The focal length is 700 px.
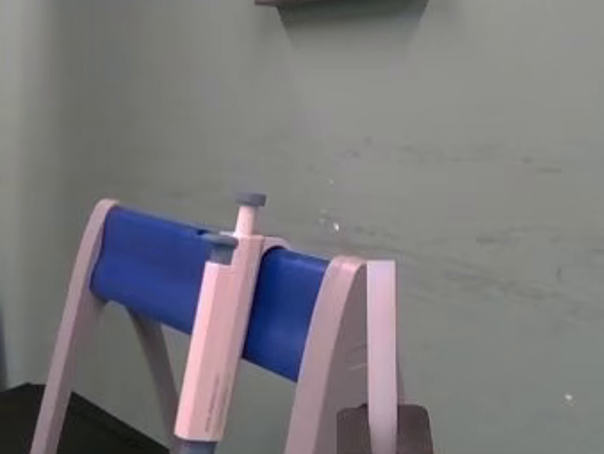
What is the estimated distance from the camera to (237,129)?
101.5 centimetres

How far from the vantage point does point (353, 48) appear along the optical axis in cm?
84.6

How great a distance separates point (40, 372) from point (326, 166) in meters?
0.977

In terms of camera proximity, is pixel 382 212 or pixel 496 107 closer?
pixel 496 107

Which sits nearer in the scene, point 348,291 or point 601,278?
point 348,291

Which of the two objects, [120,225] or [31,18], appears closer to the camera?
[120,225]

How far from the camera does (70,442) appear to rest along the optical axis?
759mm

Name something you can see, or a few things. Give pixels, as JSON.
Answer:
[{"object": "rod", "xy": [382, 344]}]

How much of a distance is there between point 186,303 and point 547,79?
1.396 feet

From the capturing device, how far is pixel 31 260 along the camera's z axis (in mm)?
1536

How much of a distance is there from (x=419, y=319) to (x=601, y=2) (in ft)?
1.319

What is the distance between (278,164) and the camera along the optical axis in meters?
0.963

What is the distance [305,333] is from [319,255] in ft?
1.750

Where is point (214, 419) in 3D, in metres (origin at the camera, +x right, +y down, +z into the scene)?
(-0.049, 0.109, 0.413)

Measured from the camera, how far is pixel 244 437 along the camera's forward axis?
107.0cm

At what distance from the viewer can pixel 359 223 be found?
87.5 cm

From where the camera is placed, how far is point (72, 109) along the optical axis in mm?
1343

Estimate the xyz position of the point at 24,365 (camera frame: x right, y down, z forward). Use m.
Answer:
(-0.619, 0.308, 1.626)
